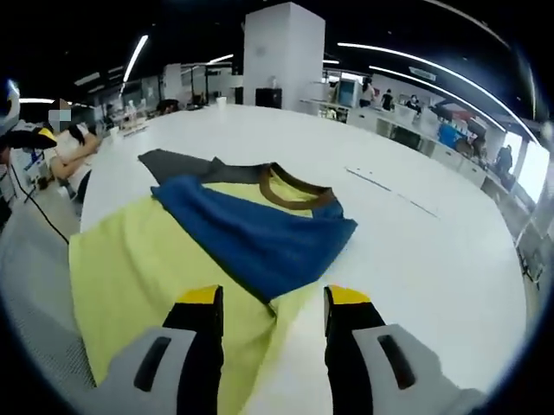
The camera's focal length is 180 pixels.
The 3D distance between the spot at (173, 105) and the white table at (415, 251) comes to 5.50 m.
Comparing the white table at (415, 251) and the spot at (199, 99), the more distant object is the spot at (199, 99).
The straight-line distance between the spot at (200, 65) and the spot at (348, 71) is 5.13 m.
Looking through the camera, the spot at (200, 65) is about 4.39 m away.
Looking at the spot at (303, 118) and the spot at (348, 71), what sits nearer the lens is the spot at (303, 118).
